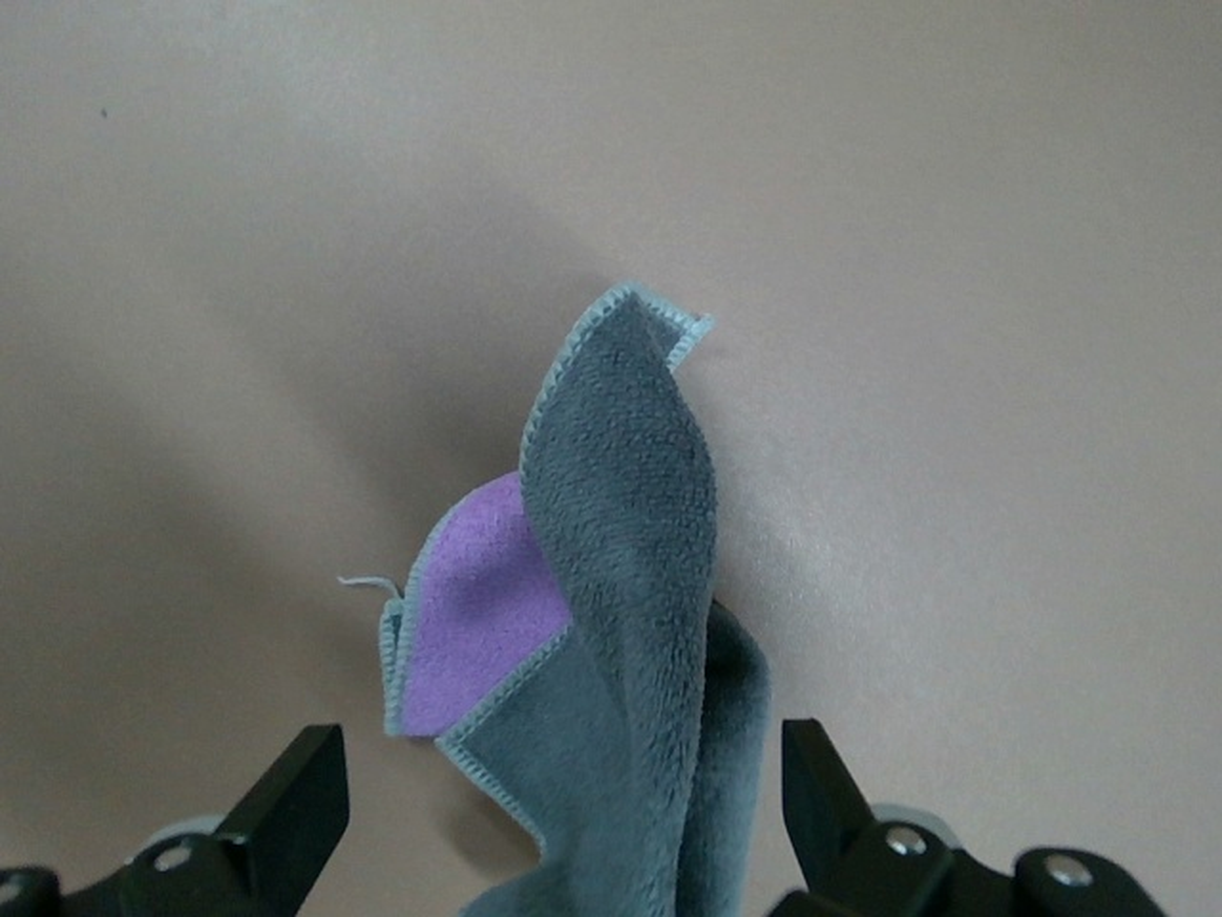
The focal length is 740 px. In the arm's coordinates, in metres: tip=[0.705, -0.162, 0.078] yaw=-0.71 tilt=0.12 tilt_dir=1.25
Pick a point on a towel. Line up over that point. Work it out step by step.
Towel: pixel (566, 654)
Where the gripper would land: (590, 647)
Offset right in the image ≈ -0.008 m
Offset up in the image ≈ -0.003 m
Image right, in the arm's axes = (cos(yaw), sin(yaw)) = (cos(-0.71), sin(-0.71)) = (0.758, -0.652)
Image up, in the arm's axes = (-sin(yaw), cos(yaw)) = (0.652, 0.758)
Move = offset right · image right + offset up · image up = -0.008 · (0.758, -0.652) + (-0.003) · (0.652, 0.758) = (-0.008, 0.003) m
New position = tip + move = (0.705, -0.162) + (-0.008, 0.003) = (0.697, -0.159) m
Distance to move = √((-0.008)² + 0.003²) = 0.009 m
Already lined up (within 0.02 m)? 0.009 < 0.02, so yes
